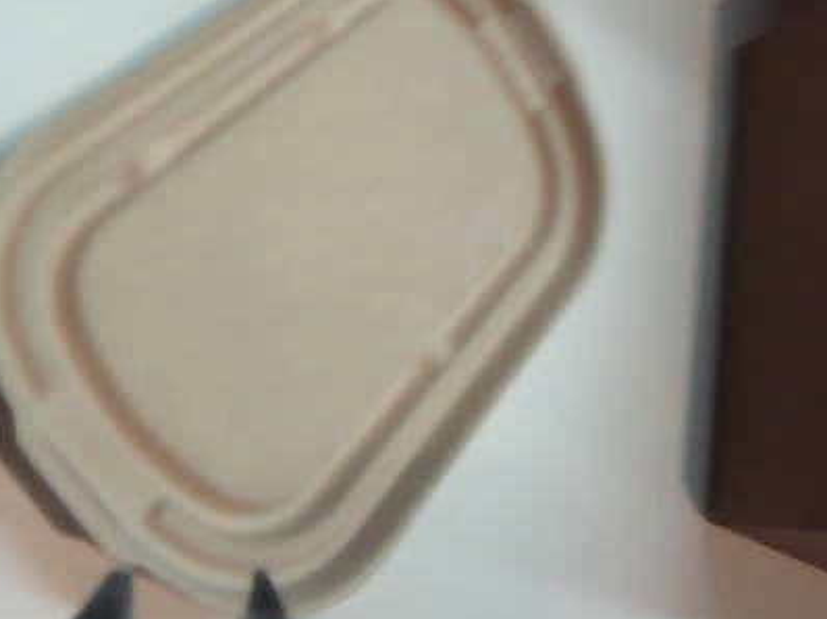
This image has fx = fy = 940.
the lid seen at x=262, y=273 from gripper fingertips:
13.8 centimeters.
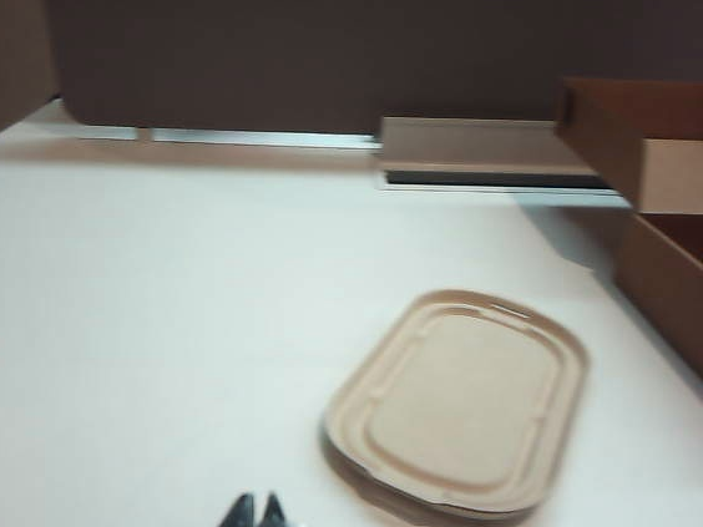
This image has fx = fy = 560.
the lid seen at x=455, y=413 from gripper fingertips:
25.3 centimeters.
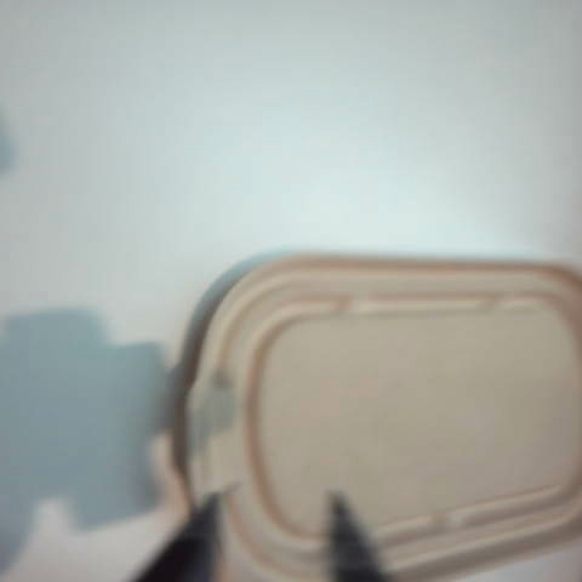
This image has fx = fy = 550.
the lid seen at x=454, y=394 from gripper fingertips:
14.7 centimeters.
